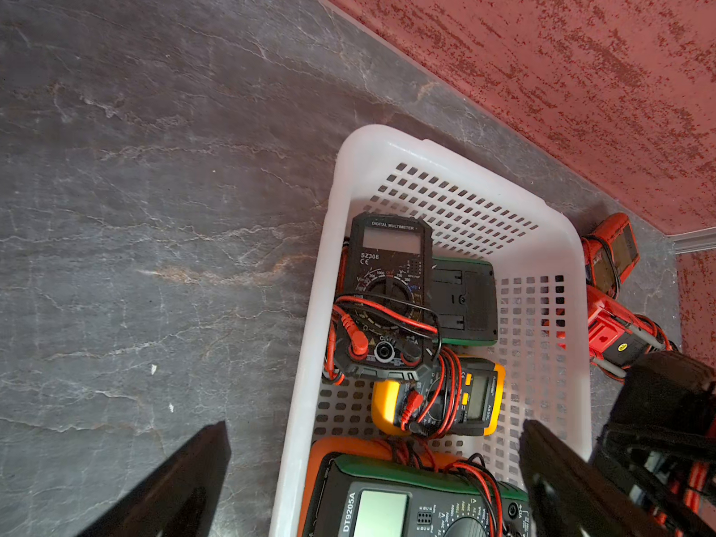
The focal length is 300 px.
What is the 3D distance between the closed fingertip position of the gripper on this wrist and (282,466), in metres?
0.083

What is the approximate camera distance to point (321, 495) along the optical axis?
0.684 ft

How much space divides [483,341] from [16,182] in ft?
1.269

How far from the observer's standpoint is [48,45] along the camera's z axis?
22.4 centimetres

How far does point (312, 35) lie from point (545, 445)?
0.372m

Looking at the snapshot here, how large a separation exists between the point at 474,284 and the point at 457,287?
0.026 metres

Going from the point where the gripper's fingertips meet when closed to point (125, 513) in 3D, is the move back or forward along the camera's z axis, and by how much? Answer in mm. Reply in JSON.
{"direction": "back", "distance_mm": 32}

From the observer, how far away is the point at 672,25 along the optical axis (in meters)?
0.297

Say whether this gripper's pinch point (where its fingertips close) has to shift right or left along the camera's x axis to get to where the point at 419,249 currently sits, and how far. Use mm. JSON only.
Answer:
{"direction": "right", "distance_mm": 43}

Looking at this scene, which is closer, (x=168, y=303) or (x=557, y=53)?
(x=168, y=303)

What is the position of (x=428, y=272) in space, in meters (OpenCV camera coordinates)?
(0.053, 0.003, 0.221)

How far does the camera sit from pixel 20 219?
20.6 centimetres

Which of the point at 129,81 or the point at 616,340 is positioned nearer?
the point at 129,81

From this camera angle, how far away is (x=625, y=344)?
380 millimetres

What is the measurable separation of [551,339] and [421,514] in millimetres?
192

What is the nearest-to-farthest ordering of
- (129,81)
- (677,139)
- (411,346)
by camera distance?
(411,346), (129,81), (677,139)

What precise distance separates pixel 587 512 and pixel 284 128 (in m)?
0.308

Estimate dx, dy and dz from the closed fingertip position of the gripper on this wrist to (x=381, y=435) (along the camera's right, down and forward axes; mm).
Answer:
(17, 94, 184)

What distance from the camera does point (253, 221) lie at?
0.871 feet

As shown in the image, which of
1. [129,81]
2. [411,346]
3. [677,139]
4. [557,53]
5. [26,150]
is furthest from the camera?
[677,139]

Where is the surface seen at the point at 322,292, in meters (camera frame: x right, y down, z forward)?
(-0.020, 0.013, 0.173)

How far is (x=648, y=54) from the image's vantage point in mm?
327

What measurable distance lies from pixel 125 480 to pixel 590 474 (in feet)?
0.873

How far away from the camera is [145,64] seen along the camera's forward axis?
0.813 feet

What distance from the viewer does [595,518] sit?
2.49 inches

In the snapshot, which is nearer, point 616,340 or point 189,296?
point 189,296

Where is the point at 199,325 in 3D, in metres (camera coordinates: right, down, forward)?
(-0.121, 0.041, 0.239)
